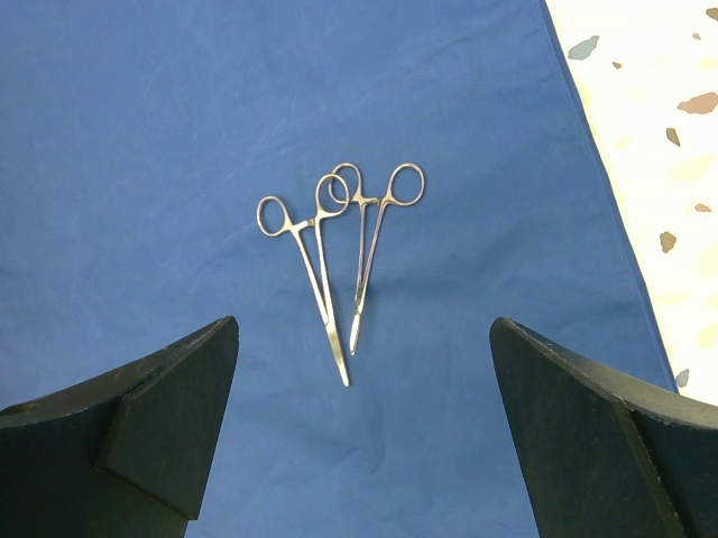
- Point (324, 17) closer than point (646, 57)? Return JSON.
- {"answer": false}
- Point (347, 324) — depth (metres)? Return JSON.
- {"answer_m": 0.292}
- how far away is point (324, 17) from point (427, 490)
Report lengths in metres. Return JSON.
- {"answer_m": 0.323}
